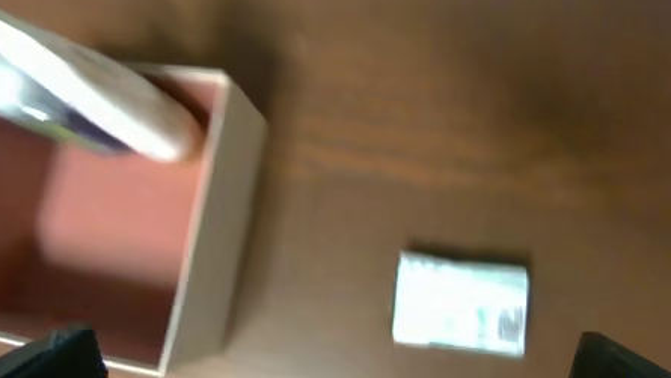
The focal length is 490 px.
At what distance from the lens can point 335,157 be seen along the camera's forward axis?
39.0 centimetres

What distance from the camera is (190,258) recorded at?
0.298 metres

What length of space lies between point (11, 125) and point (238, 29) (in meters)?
0.197

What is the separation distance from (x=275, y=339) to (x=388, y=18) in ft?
0.895

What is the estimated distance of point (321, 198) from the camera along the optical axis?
384 millimetres

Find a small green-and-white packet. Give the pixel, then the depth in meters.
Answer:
(460, 303), 0.328 meters

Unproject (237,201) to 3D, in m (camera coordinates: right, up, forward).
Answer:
(-0.071, -0.009, 0.356)

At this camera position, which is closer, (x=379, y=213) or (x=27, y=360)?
(x=27, y=360)

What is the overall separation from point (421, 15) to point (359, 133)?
111mm

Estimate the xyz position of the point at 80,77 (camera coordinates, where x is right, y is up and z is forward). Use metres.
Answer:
(-0.129, 0.056, 0.245)

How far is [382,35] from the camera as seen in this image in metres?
0.404

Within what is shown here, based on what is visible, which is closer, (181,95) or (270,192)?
(181,95)

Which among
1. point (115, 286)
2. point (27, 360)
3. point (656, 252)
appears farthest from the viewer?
point (115, 286)

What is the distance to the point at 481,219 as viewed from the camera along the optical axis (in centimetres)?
36.3

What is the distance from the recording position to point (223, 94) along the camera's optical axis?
31.5 cm

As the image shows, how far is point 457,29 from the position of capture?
0.395 m

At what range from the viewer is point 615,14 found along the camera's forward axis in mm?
378

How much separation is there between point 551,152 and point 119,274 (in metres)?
0.351
